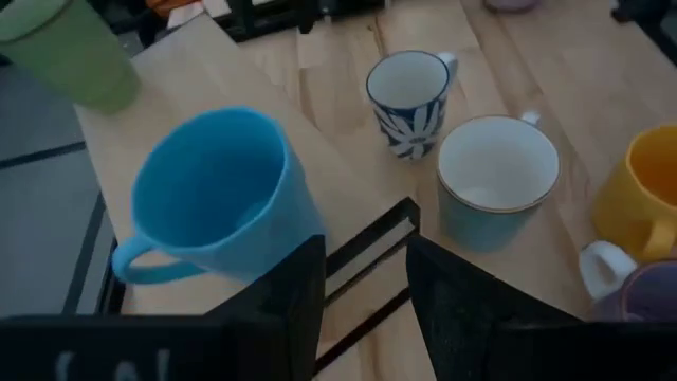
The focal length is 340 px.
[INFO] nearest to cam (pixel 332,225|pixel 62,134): pixel 332,225
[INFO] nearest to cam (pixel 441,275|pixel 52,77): pixel 441,275
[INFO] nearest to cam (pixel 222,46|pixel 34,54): pixel 34,54
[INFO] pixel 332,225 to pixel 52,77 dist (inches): 12.6
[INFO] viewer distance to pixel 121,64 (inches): 14.0
